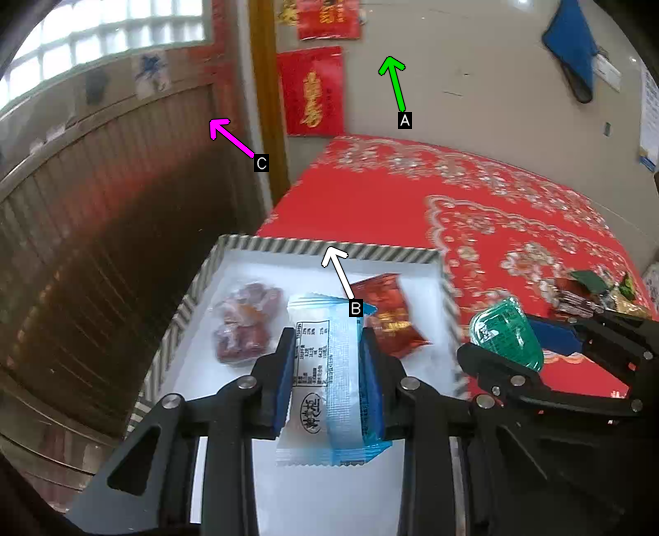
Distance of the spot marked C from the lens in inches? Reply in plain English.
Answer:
I'd estimate 17.0 inches.
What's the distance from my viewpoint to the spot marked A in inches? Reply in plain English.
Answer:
It's roughly 17.6 inches from the lens.
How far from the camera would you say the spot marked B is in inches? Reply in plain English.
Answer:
It's roughly 9.4 inches from the lens.
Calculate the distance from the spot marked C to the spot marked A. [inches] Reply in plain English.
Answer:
About 17.6 inches, straight-line.
